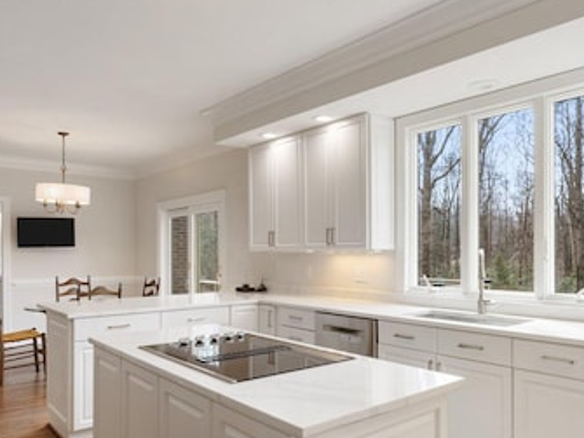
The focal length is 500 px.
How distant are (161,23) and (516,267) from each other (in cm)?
267

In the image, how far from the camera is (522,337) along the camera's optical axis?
2.43 m

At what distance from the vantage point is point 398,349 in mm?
3072

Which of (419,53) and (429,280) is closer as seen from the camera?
(419,53)

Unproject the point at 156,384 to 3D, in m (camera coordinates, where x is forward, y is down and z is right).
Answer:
(1.82, 0.60, -0.49)

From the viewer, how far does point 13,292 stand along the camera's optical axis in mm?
7034

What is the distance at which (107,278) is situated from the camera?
25.8 ft

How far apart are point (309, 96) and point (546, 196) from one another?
178cm

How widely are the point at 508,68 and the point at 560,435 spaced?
1.96 meters

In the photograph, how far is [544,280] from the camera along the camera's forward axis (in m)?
3.06

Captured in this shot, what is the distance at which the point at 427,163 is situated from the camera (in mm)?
3916

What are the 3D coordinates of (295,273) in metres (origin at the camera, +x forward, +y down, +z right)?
(4.99, 0.54, 0.05)

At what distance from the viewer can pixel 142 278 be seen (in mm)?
7904

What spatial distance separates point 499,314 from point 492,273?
0.37m

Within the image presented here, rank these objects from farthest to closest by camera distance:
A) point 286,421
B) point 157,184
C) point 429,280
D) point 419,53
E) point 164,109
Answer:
point 157,184
point 164,109
point 429,280
point 419,53
point 286,421

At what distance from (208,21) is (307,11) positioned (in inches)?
22.8

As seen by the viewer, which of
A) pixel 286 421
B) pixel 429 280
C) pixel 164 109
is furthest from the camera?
pixel 164 109

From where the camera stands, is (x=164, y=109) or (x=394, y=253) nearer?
(x=394, y=253)

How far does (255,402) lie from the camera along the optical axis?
135 centimetres

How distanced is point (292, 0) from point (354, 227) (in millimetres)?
1731

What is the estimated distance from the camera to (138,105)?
465 centimetres

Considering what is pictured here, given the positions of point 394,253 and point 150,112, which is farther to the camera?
point 150,112

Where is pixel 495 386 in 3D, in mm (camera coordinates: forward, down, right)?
(2529, 878, 1072)
